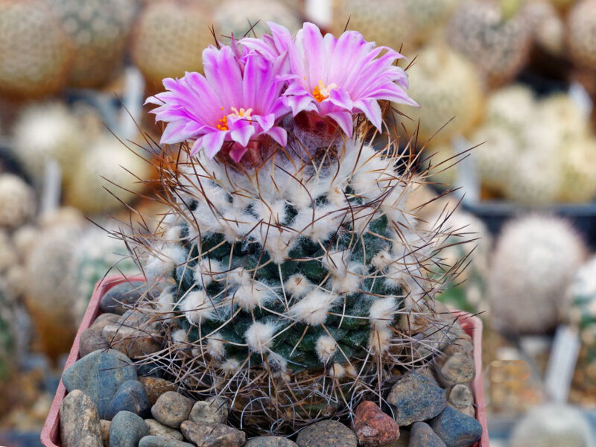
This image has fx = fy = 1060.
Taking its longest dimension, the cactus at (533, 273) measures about 1.6 inches.
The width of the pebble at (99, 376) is 0.4 inches.
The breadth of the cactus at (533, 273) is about 1.1 inches.
